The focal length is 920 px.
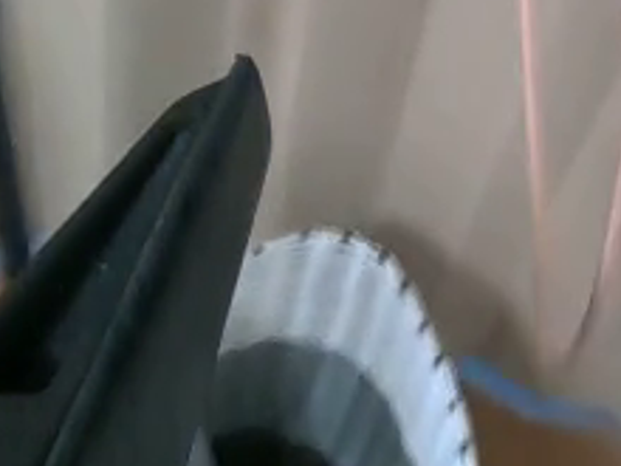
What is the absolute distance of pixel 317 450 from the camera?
970 millimetres

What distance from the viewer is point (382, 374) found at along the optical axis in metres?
0.793

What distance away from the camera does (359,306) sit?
805 millimetres

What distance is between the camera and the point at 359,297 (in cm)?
80.1

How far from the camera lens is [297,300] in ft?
2.953

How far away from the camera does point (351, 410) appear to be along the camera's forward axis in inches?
35.26

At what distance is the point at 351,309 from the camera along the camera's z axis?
2.692 feet

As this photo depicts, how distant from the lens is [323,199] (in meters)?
0.950
